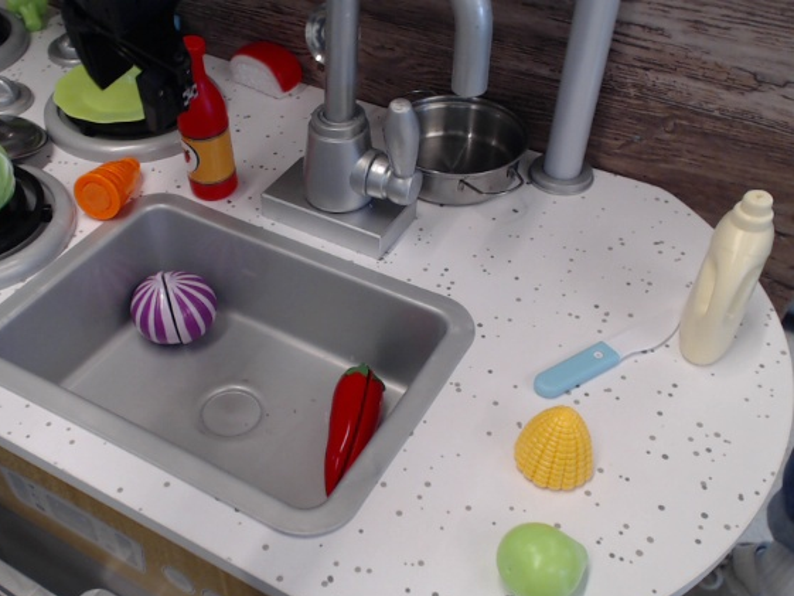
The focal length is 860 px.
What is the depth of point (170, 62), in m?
0.442
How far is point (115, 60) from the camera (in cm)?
51.6
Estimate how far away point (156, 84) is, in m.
0.455
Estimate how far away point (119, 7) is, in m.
0.433
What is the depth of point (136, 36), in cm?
44.9
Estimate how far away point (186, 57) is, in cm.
44.4
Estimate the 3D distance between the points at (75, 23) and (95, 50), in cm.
2.5
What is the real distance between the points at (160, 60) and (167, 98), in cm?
2.9
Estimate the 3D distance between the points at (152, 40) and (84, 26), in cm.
5.7
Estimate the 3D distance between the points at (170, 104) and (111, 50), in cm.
5.5
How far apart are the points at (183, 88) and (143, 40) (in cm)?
3.1
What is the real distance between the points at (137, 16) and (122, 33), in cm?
1.2
